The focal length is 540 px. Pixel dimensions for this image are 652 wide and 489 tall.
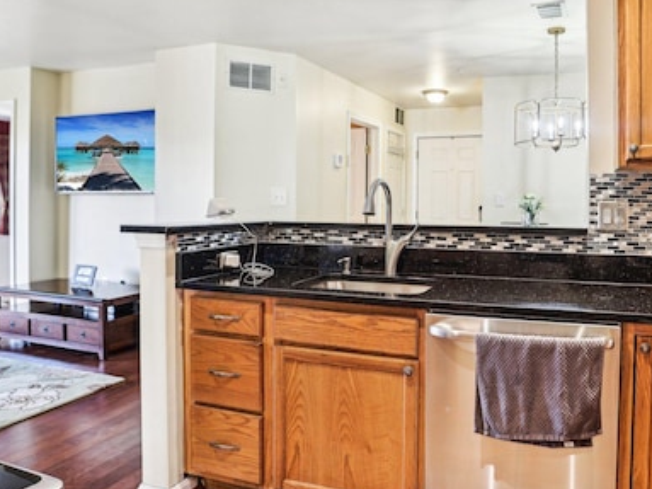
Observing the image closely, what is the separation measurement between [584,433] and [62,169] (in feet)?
16.6

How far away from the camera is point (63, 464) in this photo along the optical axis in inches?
108

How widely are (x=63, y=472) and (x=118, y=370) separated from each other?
148 cm

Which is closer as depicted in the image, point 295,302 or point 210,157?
point 295,302

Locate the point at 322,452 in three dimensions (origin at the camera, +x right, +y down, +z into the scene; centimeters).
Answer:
(0, 76, 203)

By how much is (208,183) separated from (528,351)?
10.2 feet

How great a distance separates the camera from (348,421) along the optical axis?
197 cm

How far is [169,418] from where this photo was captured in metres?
2.30

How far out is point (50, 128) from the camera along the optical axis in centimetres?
536

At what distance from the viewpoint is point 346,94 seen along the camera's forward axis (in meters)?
5.17

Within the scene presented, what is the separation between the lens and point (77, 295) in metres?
4.43

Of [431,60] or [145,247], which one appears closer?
[145,247]

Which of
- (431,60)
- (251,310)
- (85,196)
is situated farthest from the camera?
(85,196)

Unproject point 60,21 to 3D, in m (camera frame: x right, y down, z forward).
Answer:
(-1.77, -1.51, 3.82)

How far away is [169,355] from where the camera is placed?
2.27 metres

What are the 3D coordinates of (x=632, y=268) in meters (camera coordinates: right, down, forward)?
(1.23, 0.10, 2.05)

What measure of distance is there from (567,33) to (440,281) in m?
2.42

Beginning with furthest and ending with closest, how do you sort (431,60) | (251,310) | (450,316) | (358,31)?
(431,60) > (358,31) > (251,310) > (450,316)

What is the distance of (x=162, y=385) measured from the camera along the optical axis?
7.49ft

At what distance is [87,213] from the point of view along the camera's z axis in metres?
5.30

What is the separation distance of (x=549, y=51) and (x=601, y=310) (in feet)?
10.2

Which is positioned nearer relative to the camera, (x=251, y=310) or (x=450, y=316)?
(x=450, y=316)

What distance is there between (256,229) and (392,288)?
76cm
